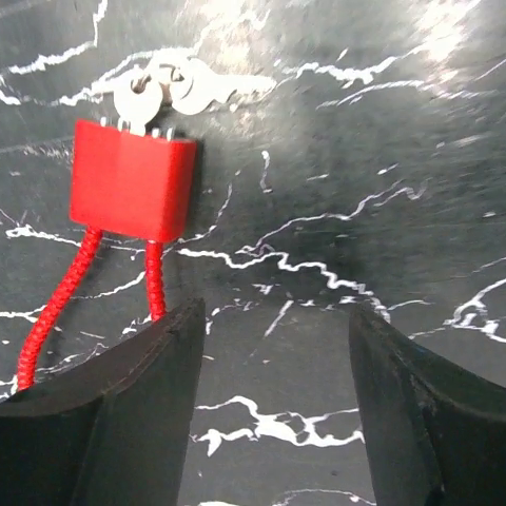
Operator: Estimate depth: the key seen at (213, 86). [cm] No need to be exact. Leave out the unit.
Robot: 14
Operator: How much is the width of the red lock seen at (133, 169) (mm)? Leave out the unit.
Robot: 34
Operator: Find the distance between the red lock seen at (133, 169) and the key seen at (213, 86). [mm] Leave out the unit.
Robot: 36
